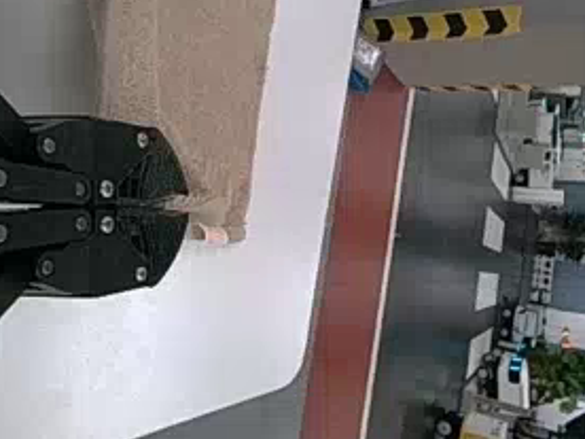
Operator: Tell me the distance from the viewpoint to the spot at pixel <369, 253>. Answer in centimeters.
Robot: Roughly 285.5 centimeters from the viewpoint.
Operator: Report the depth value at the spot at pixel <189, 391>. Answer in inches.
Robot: 17.5 inches or so.
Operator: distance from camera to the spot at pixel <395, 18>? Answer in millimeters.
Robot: Looks like 2284 millimeters.
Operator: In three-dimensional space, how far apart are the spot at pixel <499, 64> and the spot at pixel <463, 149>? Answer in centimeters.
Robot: approx 245.6 centimeters
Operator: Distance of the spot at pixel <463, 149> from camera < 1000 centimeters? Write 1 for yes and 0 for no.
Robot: 1
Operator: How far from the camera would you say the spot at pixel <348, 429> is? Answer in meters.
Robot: The camera is 2.848 meters from the spot at pixel <348, 429>.
